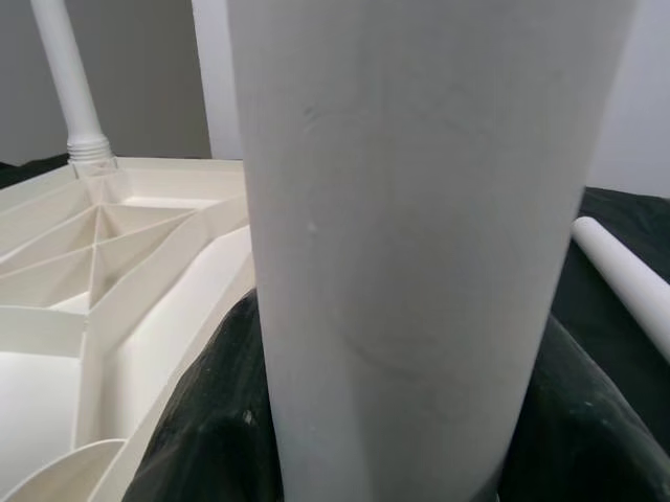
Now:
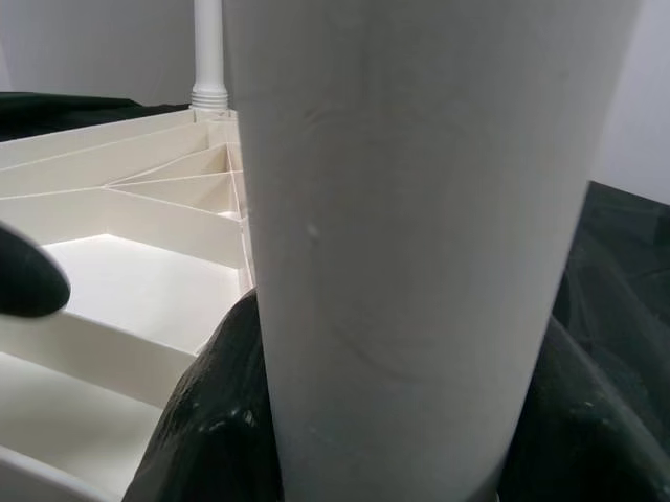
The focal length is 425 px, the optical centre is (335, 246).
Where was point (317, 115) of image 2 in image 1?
moved
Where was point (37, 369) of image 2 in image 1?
out of view
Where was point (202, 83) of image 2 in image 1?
[78, 135]
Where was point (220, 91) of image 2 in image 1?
[99, 140]
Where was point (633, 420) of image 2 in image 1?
on the gripper
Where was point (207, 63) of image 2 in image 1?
[75, 113]
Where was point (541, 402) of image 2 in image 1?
on the gripper
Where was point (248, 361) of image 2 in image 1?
on the gripper
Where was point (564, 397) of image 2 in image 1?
on the gripper
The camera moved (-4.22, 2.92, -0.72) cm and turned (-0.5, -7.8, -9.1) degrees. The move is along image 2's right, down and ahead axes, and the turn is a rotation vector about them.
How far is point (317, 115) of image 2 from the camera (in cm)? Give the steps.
In image 1: it moved, so can't triangulate
Estimated depth ≈ 5.0 cm
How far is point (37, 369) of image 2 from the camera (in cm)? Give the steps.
In image 1: out of view, so can't triangulate
Estimated depth ≈ 19.3 cm
